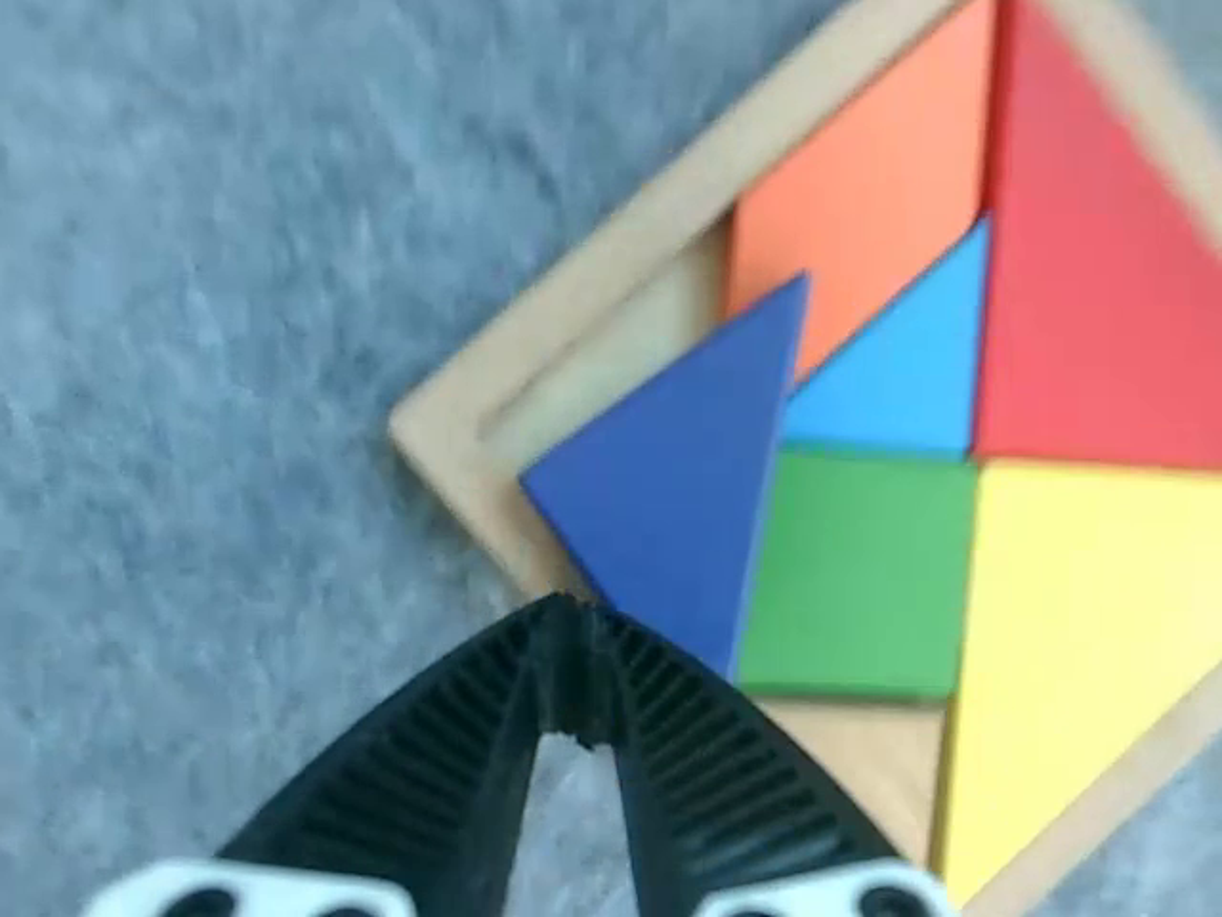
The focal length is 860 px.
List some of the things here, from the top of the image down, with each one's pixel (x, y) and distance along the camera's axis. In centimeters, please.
1. orange parallelogram block: [881, 190]; 12.4 cm
2. wooden puzzle tray: [648, 285]; 12.9 cm
3. red triangle block: [1104, 316]; 12.8 cm
4. green square block: [862, 564]; 12.7 cm
5. yellow triangle block: [1095, 597]; 13.0 cm

